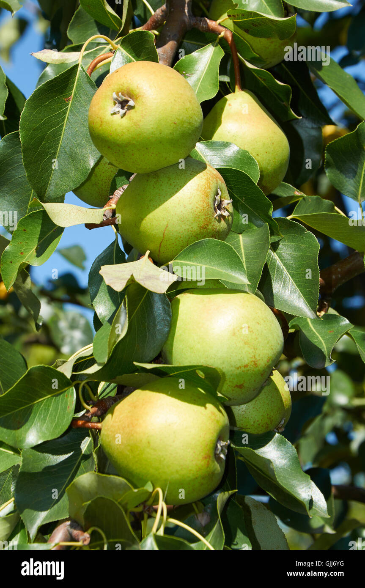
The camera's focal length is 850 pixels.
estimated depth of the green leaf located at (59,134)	512 millimetres
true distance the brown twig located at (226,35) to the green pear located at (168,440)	278 millimetres
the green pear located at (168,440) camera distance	432 millimetres
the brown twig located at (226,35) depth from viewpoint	558 millimetres
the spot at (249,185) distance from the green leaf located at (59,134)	120 millimetres
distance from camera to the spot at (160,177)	476 millimetres
